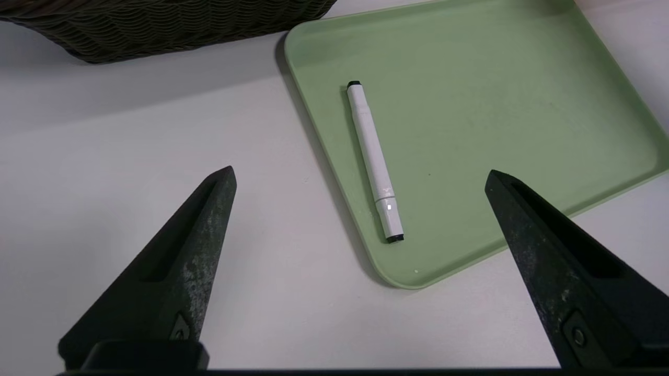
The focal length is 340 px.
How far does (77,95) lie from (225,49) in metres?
0.129

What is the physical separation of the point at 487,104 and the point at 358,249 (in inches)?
8.37

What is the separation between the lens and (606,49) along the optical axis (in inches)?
15.99

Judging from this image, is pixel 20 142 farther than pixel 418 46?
No

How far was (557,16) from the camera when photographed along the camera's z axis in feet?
1.397

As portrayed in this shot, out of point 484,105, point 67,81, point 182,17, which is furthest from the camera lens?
point 484,105

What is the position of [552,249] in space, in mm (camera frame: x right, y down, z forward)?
(56, 15, 86)

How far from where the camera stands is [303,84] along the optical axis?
12.52 inches

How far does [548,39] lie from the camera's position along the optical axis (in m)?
0.408

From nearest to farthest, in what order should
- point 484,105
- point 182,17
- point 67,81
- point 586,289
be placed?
point 586,289 < point 182,17 < point 67,81 < point 484,105

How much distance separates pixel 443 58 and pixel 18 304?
1.379 feet

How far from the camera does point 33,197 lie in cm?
24.5

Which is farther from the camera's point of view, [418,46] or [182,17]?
[418,46]

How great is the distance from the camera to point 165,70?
0.299m

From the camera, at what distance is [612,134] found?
14.75 inches

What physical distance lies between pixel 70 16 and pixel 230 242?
0.180m

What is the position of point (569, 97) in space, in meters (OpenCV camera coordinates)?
(0.270, -0.106, 0.381)

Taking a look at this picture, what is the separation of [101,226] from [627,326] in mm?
293

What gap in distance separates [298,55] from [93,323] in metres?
0.307

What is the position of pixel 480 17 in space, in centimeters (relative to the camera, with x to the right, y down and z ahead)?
(17.4, -20.6, 39.7)

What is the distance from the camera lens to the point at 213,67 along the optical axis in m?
0.309

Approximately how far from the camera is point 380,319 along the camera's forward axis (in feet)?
0.866

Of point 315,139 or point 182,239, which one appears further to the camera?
point 315,139
